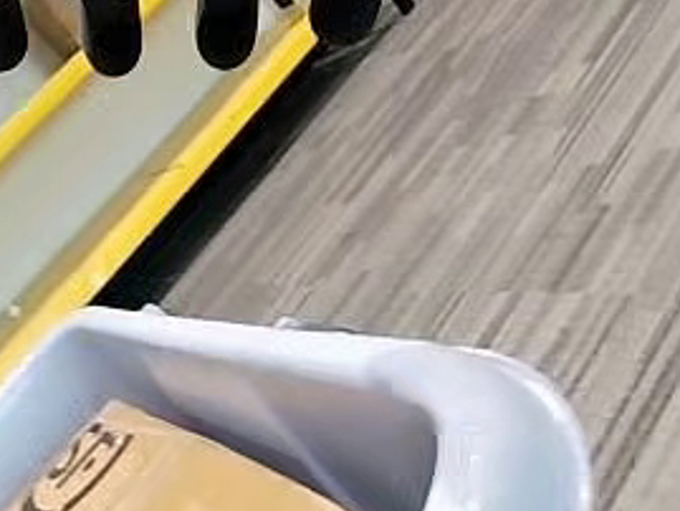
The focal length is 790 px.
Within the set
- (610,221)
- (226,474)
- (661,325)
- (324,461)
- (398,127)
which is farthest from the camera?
(398,127)

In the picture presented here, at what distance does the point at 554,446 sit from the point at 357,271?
3.372ft

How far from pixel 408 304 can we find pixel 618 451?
367 mm

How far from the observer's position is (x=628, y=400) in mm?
762

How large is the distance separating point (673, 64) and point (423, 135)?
1.325 ft

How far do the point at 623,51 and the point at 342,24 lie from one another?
1.117m

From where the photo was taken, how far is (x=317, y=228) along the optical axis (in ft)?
4.482

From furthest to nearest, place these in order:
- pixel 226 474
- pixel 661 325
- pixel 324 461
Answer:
pixel 661 325 > pixel 226 474 > pixel 324 461

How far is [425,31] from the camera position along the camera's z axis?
1.718 metres

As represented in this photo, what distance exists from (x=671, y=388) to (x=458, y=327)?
26.0 centimetres

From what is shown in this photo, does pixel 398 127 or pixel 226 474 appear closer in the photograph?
pixel 226 474

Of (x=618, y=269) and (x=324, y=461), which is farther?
(x=618, y=269)

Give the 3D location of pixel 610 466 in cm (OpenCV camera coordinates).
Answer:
(21.4, 17.0, 72.4)

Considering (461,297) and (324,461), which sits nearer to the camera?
(324,461)

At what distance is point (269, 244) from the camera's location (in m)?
1.441

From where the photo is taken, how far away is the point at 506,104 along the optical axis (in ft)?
4.202

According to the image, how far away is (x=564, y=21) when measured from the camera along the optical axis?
4.497 ft

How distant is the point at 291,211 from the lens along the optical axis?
149.0 centimetres

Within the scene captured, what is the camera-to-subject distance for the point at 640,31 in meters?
1.196

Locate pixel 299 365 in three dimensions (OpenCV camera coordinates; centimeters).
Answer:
(-1.2, 3.0, 22.3)

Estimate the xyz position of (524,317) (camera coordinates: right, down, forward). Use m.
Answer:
(0.191, 0.064, 0.913)

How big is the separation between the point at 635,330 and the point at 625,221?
158 millimetres

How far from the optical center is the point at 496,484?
0.155m
